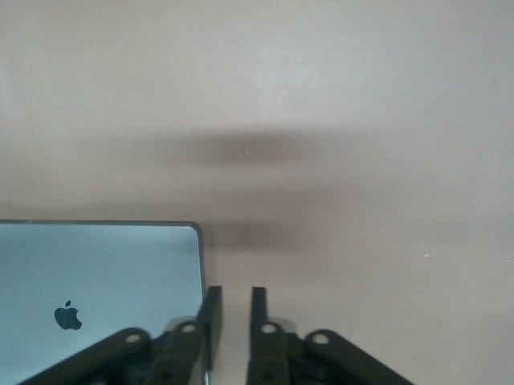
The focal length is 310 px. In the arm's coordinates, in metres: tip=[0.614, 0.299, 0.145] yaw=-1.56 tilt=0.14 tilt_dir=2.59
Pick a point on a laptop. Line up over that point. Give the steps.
Laptop: at (81, 281)
Going straight down, the gripper lands at: (257, 219)
Gap right in the image ≈ -0.188 m
Gap up in the image ≈ -0.069 m
Image right, in the arm's axes = (cos(yaw), sin(yaw)) = (cos(-1.56), sin(-1.56)) = (0.011, -1.000)
Image up, in the arm's axes = (-sin(yaw), cos(yaw)) = (1.000, 0.011)
Move = gap right · image right + gap up · image up = -0.188 · (0.011, -1.000) + (-0.069) · (1.000, 0.011) = (-0.071, 0.187) m
Target = tip + move = (0.614, 0.299) + (-0.071, 0.187) = (0.543, 0.486) m
Length of the move = √((-0.071)² + 0.187²) = 0.200 m
Already lined up (within 0.02 m)? 0.200 ≥ 0.02, so no
